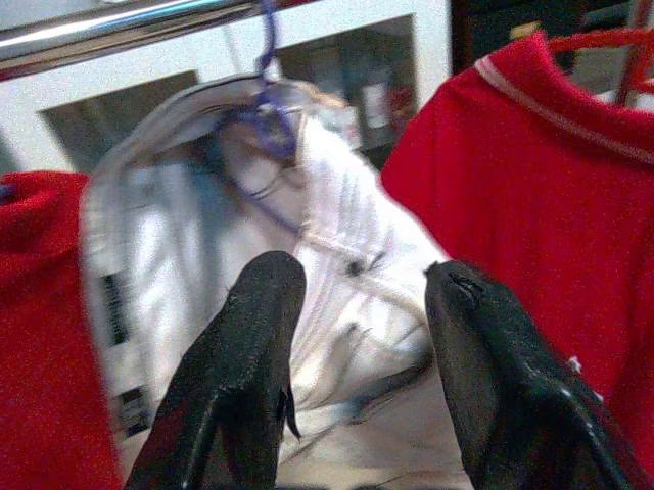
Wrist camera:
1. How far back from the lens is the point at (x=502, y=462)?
6.4 cm
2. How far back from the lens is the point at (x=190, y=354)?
6.7 cm
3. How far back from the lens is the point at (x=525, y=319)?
6.9 cm
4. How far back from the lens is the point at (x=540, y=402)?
5.7 cm
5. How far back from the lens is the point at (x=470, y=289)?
7.8 cm
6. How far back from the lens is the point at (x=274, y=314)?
7.3 cm
